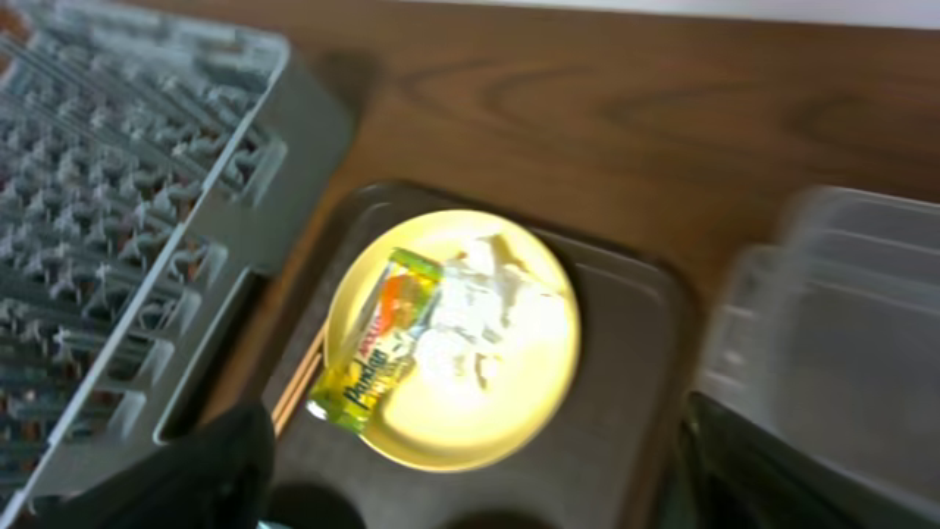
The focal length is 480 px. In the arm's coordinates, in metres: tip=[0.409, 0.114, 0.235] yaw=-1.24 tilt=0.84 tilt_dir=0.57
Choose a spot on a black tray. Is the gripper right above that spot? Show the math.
Black tray: at (576, 482)
Spot straight below the gripper: (561, 449)
Error right in the picture ≈ 0.008 m
Error up in the picture ≈ -0.019 m
Picture right, in the arm's axes = (cos(yaw), sin(yaw)) = (cos(-1.24), sin(-1.24)) = (0.325, -0.946)
Picture up, in the arm's axes = (-sin(yaw), cos(yaw)) = (0.946, 0.325)
Move = error right · picture right + error up · picture up = 0.008 · (0.325, -0.946) + (-0.019) · (0.946, 0.325) = (-0.015, -0.014) m
Goal = tip + move = (0.409, 0.114) + (-0.015, -0.014) = (0.394, 0.100) m
Distance to move = √((-0.015)² + (-0.014)²) = 0.021 m
Lined up (within 0.02 m)? 0.021 ≥ 0.02, so no
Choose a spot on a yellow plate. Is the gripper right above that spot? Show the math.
Yellow plate: at (438, 434)
Spot straight below the gripper: (561, 449)
Error right in the picture ≈ -0.083 m
Error up in the picture ≈ 0.010 m
Picture right, in the arm's axes = (cos(yaw), sin(yaw)) = (cos(-1.24), sin(-1.24)) = (0.325, -0.946)
Picture up, in the arm's axes = (-sin(yaw), cos(yaw)) = (0.946, 0.325)
Move = error right · picture right + error up · picture up = -0.083 · (0.325, -0.946) + 0.010 · (0.946, 0.325) = (-0.018, 0.082) m
Goal = tip + move = (0.409, 0.114) + (-0.018, 0.082) = (0.391, 0.196) m
Distance to move = √((-0.018)² + 0.082²) = 0.084 m
Lined up (within 0.02 m)? 0.084 ≥ 0.02, so no
